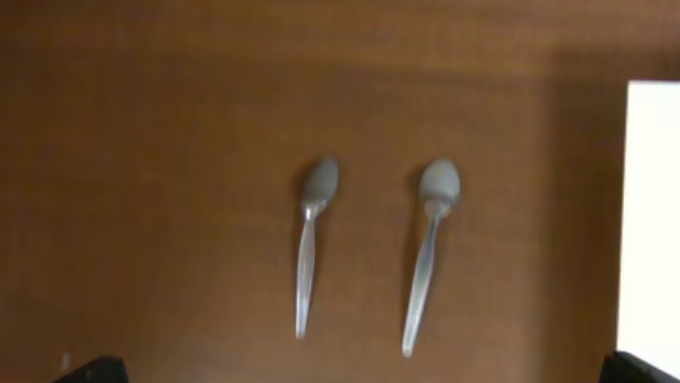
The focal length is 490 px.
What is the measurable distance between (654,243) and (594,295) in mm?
53

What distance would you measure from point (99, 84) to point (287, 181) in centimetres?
17.6

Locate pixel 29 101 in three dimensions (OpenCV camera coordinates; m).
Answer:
(-0.254, -0.074, 0.418)

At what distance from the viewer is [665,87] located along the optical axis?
0.283 metres

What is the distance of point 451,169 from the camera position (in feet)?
1.143

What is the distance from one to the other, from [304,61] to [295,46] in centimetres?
1.4

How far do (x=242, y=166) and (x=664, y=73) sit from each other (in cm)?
30.9

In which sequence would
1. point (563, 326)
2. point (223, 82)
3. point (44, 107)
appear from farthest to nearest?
point (44, 107) → point (223, 82) → point (563, 326)

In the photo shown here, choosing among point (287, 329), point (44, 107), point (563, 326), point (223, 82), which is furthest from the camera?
point (44, 107)

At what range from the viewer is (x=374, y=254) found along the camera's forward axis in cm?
35.6

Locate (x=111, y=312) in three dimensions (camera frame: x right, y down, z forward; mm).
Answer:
(-178, 94, 390)

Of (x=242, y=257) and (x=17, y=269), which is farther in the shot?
(x=17, y=269)

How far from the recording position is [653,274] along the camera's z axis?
314 mm

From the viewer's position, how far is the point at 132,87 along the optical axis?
402 millimetres

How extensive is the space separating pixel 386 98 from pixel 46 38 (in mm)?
286

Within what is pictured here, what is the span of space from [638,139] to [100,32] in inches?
15.89

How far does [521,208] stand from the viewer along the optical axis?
339 mm

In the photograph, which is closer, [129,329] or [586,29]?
[586,29]

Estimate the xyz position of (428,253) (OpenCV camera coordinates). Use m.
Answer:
(0.063, 0.043, 0.345)

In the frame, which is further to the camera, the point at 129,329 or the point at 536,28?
the point at 129,329

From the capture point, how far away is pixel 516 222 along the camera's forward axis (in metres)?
0.339

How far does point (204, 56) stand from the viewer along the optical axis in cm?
39.3

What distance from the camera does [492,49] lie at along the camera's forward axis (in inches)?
13.89
